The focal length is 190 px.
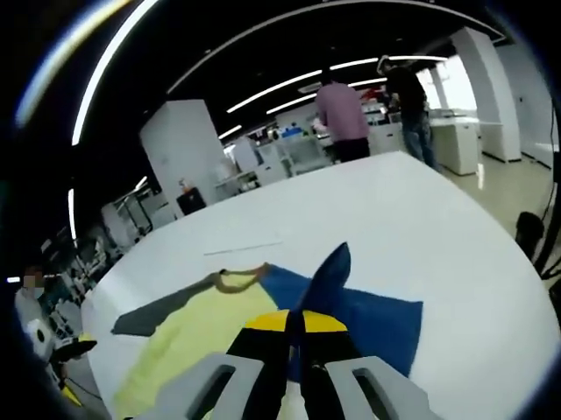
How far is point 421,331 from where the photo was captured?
13.8 centimetres

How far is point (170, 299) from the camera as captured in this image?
0.36 metres

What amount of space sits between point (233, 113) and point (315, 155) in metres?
4.55

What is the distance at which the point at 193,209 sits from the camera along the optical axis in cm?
252.5

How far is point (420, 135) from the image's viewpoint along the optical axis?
1438mm

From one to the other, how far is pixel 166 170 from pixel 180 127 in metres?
0.77

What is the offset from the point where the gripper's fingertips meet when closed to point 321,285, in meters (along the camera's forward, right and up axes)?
(0.002, 0.010, 0.012)

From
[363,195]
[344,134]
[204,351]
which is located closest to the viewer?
[204,351]

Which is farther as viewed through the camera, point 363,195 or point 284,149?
point 284,149

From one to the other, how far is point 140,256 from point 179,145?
7.248ft

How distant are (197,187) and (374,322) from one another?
2.99m

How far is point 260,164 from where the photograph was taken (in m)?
2.42

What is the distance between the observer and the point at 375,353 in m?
0.13

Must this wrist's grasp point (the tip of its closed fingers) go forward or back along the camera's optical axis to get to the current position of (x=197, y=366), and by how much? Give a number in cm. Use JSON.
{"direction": "back", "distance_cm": 7.8}

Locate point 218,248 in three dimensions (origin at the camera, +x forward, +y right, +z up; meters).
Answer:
(0.516, -0.214, -0.068)

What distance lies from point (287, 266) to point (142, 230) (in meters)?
5.83

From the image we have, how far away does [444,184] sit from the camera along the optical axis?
0.35 meters

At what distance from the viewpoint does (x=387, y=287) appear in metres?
0.21

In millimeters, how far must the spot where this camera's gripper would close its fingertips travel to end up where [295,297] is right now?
138

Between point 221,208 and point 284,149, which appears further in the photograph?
point 284,149

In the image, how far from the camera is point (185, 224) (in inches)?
41.17

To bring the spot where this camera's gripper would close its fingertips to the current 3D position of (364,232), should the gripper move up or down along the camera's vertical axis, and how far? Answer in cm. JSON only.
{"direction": "up", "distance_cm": 4.3}

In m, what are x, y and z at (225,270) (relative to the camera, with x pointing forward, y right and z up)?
(0.391, -0.147, -0.101)

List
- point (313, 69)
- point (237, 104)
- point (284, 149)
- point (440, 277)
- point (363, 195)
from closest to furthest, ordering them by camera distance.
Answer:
point (440, 277), point (363, 195), point (284, 149), point (313, 69), point (237, 104)

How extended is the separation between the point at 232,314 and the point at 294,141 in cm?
219.5

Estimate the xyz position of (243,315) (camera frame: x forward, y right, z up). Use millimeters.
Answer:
(254, -73, -137)
